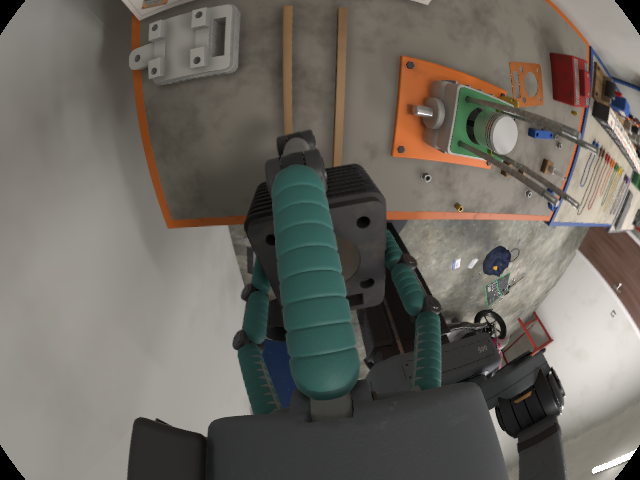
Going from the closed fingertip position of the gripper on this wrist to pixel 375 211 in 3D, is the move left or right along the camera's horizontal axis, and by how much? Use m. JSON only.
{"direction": "right", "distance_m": 0.038}

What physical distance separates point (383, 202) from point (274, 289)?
109 mm

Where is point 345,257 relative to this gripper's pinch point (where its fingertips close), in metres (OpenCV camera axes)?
(0.025, 0.029, 0.025)

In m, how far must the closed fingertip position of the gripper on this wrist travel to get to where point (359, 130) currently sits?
0.204

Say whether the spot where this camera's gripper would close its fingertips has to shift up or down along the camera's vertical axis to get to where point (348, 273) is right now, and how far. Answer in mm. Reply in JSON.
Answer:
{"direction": "down", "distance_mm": 41}

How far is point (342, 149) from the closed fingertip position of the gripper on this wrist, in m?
0.192

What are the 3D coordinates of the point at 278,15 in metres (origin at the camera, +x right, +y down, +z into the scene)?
(-0.054, -0.293, 0.193)

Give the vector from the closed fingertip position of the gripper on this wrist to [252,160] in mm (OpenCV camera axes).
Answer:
(-98, -105, 143)

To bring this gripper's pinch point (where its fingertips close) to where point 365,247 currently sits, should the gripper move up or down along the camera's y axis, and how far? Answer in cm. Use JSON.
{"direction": "down", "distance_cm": 1.9}

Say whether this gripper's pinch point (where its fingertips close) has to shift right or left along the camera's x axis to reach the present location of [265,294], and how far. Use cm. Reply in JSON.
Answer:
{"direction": "left", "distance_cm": 3.8}

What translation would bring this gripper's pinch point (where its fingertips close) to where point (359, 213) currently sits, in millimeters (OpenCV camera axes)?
(28, -3, -31)

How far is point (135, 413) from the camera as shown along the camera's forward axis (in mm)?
314

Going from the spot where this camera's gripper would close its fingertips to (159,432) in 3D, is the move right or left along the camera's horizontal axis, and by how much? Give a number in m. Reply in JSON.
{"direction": "left", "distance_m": 0.039}

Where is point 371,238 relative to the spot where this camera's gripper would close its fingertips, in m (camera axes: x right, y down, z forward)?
(0.039, 0.013, -0.018)

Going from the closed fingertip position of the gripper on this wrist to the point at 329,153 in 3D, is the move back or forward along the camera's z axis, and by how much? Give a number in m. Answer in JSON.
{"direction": "forward", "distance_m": 0.148}

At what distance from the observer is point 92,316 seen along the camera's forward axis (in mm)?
282

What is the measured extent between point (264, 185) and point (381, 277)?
0.124 metres

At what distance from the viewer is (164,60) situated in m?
0.176

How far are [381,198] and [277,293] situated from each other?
0.367ft

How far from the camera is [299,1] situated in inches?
7.14
